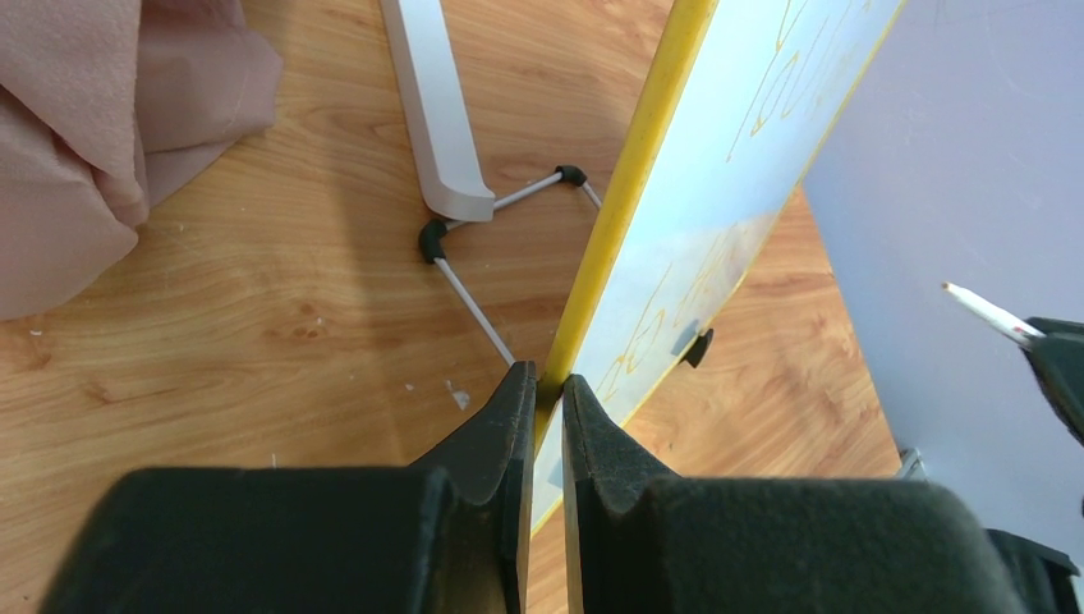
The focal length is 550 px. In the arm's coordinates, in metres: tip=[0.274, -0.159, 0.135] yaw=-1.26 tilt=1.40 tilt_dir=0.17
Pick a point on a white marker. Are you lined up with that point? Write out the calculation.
White marker: at (998, 319)
Where the gripper would land if lowered vertically: (357, 454)
Offset right in the image: about 0.223 m
Offset up in the image: about 0.071 m
Image right, in the arm's axes = (cos(yaw), sin(yaw)) = (cos(-1.26), sin(-1.26)) = (0.306, -0.952)
Image up, in the arm's axes = (-sin(yaw), cos(yaw)) = (0.952, 0.306)
Move = offset right * image right + offset up * image up = 0.223 * (0.306, -0.952) + 0.071 * (0.952, 0.306) = (0.136, -0.191) m
New position = tip + move = (0.274, -0.159) + (0.136, -0.191) = (0.410, -0.350) m
Length of the move = sqrt(0.136^2 + (-0.191)^2) = 0.234 m
Lined up (within 0.02 m)? 0.234 >= 0.02, so no
